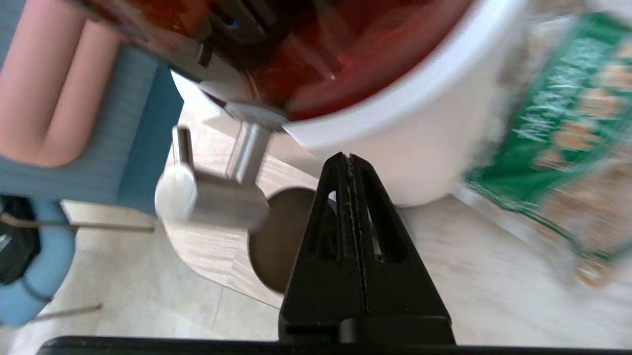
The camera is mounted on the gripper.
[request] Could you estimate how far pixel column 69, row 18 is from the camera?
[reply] 87 cm
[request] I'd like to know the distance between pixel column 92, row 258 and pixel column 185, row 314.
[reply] 79 cm
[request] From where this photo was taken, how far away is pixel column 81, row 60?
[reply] 92 cm
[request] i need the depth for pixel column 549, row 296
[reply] 27 cm
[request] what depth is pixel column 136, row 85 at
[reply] 110 cm
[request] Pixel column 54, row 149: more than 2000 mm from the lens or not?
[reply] no
